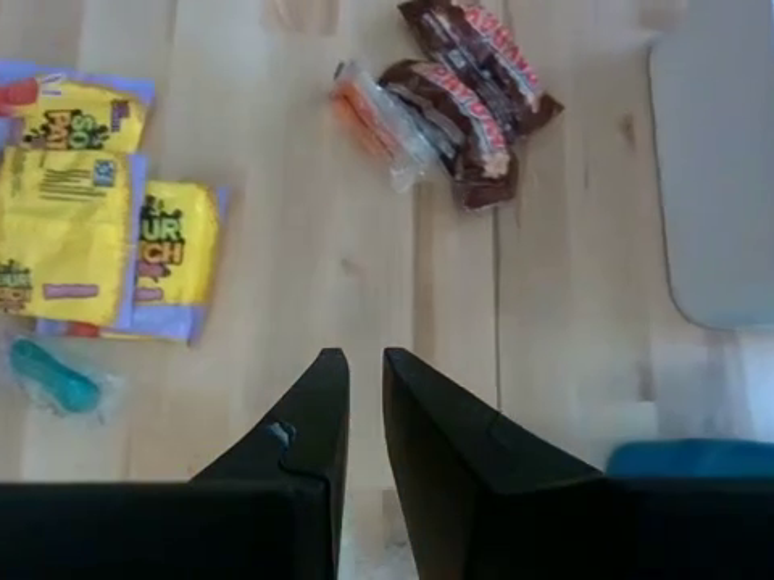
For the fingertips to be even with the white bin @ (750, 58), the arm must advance 16 centimetres.
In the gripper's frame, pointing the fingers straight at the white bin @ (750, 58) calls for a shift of 18 centimetres right and 7 centimetres up.
